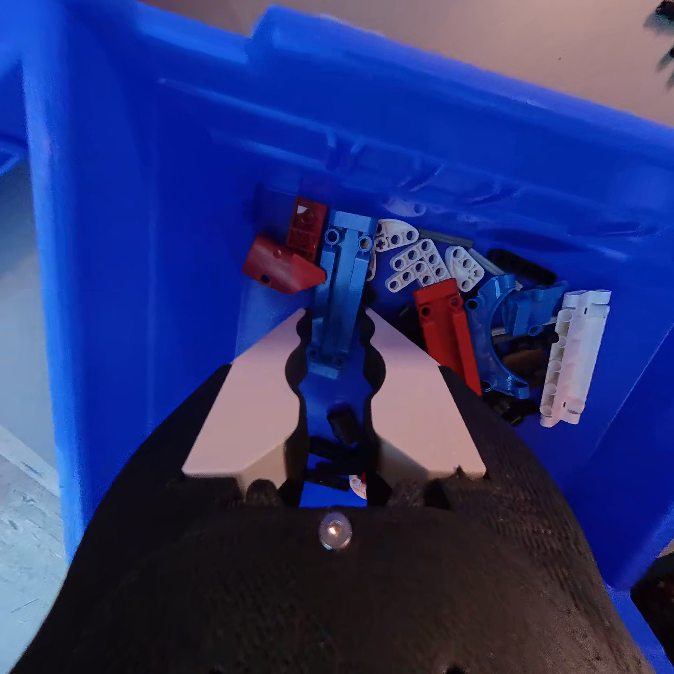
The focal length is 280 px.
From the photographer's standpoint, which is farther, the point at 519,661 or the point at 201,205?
the point at 201,205

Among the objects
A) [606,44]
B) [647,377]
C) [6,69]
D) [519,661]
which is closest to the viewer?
[519,661]

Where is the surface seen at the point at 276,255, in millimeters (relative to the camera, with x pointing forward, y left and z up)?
(130, 28, 38)

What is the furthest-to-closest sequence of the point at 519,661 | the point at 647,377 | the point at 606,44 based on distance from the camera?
the point at 647,377 > the point at 606,44 > the point at 519,661

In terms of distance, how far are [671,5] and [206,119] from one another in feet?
0.67

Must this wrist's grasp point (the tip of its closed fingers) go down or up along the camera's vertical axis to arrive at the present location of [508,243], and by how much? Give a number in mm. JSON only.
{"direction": "up", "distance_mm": 33}

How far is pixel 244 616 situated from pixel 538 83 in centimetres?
21.3

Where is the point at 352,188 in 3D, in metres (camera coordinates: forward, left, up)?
(0.109, -0.006, 0.058)

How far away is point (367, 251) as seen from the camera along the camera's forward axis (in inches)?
5.49

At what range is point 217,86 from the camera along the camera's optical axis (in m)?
0.06

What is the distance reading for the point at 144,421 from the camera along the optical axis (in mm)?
91

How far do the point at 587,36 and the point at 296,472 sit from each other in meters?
0.22

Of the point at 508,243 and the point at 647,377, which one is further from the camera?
the point at 647,377

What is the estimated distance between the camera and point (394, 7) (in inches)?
4.79

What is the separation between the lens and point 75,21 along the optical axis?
0.04 metres

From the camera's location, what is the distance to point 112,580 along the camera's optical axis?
4.7 centimetres

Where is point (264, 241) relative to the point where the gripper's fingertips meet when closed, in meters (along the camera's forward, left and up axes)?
(-0.023, 0.033, 0.029)

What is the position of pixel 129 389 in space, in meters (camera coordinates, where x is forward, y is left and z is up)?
(0.080, 0.059, -0.015)

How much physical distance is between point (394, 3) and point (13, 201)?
0.20 m

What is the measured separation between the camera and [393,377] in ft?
0.30

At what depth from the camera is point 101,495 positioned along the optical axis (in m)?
0.08

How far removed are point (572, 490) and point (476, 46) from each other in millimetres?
287

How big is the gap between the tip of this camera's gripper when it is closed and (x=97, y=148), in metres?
0.11

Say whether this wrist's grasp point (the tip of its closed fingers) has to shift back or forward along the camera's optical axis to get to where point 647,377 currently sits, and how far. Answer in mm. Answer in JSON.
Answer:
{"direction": "forward", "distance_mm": 32}

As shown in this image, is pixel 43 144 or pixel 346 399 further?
pixel 346 399

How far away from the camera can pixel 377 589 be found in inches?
1.71

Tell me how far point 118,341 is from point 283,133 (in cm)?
7.0
